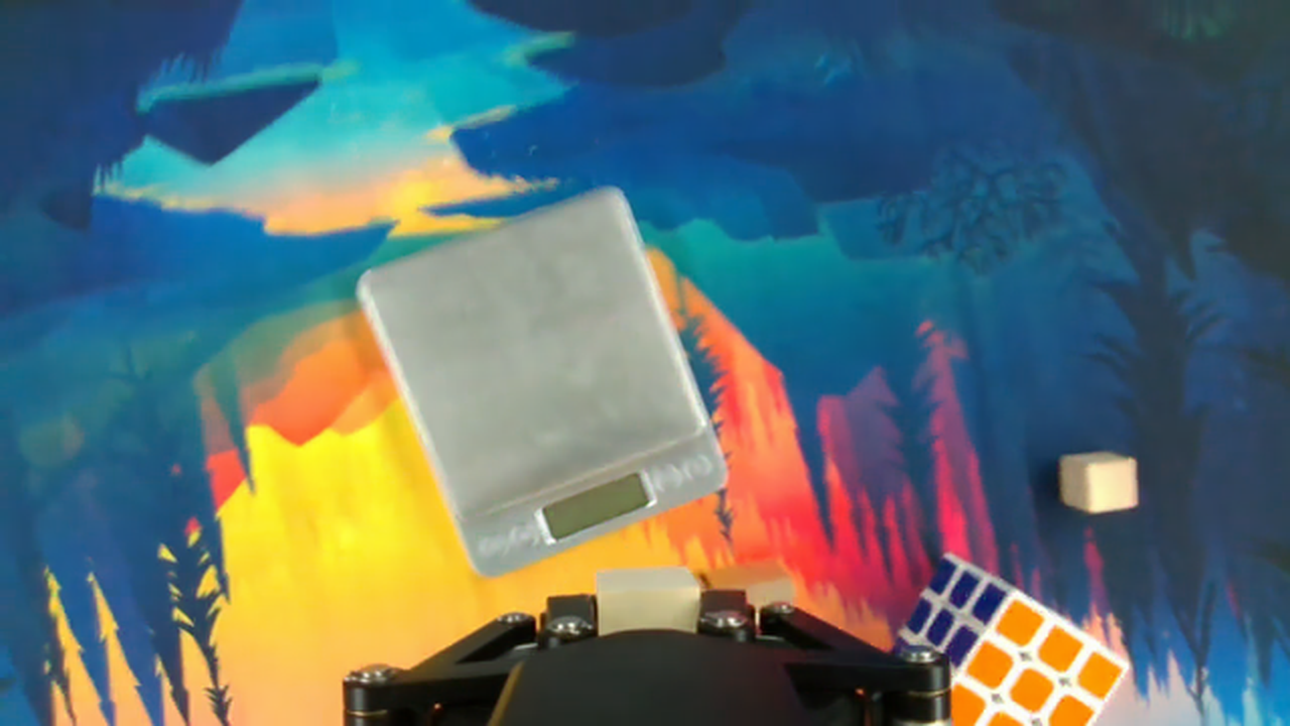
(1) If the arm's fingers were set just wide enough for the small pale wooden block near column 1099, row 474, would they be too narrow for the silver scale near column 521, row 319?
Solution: yes
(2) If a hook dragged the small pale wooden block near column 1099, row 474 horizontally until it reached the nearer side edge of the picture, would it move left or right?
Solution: right
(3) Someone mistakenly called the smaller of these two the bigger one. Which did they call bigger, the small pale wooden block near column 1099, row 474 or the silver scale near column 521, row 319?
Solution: the small pale wooden block
